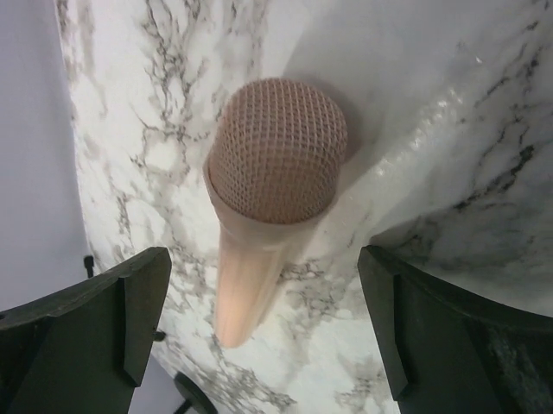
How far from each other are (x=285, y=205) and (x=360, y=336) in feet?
0.405

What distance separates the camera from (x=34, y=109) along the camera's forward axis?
0.912 feet

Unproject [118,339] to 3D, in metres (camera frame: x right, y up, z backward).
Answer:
(-0.048, -0.039, -0.100)

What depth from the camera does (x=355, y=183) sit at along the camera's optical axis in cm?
13.6

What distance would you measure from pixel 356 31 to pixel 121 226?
13.53 inches

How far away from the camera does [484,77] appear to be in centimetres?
9.0

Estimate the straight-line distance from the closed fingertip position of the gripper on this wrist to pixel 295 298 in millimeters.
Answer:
79

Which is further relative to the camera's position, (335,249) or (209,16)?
(335,249)

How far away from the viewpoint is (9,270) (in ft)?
1.499

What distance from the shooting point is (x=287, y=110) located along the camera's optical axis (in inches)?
3.86

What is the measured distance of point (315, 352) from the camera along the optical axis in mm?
239

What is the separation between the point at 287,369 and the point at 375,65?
261 millimetres

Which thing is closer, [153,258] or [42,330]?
[42,330]

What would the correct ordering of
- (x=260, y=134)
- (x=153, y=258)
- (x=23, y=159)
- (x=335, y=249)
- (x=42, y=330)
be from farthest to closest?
(x=23, y=159)
(x=335, y=249)
(x=153, y=258)
(x=260, y=134)
(x=42, y=330)

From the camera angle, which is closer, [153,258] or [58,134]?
[153,258]

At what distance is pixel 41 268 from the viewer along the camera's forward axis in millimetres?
524

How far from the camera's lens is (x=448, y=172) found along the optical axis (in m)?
0.110

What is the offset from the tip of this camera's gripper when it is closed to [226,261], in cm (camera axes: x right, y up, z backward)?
(-1.8, -0.5, -0.8)

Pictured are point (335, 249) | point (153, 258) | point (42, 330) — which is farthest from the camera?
point (335, 249)

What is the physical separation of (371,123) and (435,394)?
8.4 cm

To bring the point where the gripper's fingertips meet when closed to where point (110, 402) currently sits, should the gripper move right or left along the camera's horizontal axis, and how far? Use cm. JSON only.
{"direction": "left", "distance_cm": 4.2}

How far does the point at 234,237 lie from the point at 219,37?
84mm

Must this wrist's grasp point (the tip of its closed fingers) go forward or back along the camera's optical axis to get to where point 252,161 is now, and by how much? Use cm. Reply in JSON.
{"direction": "back", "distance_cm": 5.1}

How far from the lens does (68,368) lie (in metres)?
0.077

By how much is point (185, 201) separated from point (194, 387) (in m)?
0.504

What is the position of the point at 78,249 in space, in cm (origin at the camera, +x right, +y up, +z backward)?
(-33.6, -6.9, -56.4)

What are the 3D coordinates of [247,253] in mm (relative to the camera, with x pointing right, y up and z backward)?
(-13, -18, -138)
